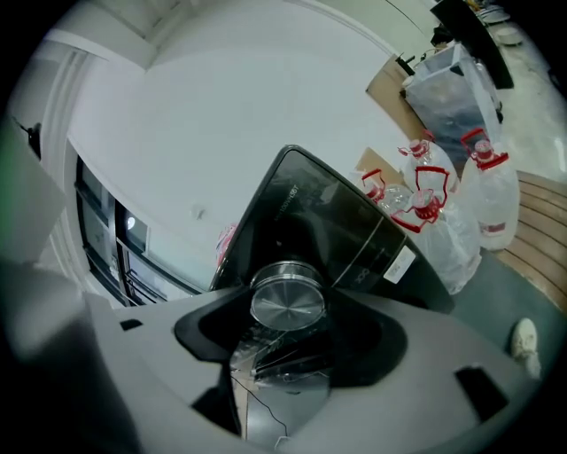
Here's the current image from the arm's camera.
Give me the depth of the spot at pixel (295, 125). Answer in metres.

0.683

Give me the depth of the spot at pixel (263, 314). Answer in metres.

0.090

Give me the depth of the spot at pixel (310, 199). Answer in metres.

0.089

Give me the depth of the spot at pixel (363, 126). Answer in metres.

0.687

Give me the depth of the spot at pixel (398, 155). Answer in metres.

0.749

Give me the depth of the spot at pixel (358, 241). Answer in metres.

0.098

